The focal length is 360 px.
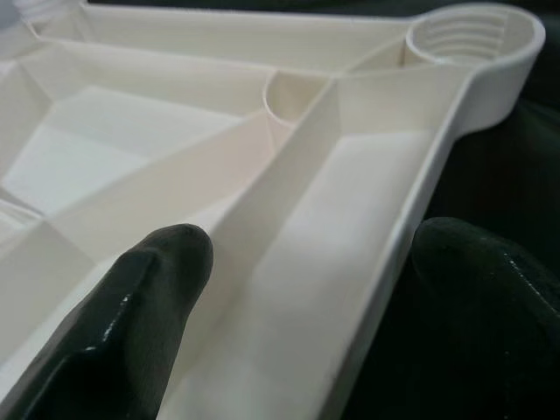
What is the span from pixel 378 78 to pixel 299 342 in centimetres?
10.7

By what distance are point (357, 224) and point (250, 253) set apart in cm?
4.0

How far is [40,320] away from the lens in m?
0.128

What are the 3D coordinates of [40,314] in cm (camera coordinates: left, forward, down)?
(9.0, 12.9, 3.9)

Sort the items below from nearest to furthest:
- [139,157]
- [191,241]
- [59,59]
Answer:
1. [191,241]
2. [139,157]
3. [59,59]

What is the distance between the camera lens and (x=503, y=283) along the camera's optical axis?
0.066 m

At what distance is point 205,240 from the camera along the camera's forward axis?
0.322ft

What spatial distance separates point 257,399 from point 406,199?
0.073 metres

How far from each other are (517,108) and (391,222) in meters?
0.092

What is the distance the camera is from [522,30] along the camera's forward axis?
148mm

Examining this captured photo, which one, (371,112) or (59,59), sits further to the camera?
(59,59)

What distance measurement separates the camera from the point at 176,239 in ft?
0.282

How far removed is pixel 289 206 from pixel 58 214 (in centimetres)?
10.0

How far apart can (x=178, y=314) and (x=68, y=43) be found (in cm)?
23.1

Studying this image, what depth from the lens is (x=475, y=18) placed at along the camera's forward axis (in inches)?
6.13

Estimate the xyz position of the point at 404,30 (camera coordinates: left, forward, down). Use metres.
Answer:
(-0.056, 0.162, -0.084)

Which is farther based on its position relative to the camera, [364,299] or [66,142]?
[66,142]

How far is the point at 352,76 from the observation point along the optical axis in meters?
0.147

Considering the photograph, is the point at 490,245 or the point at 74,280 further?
the point at 74,280

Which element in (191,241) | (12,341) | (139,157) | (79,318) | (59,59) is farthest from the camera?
(59,59)

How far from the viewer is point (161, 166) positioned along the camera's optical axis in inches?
6.30

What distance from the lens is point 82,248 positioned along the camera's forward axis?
0.145m

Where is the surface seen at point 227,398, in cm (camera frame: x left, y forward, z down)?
(1.5, 9.5, 5.1)
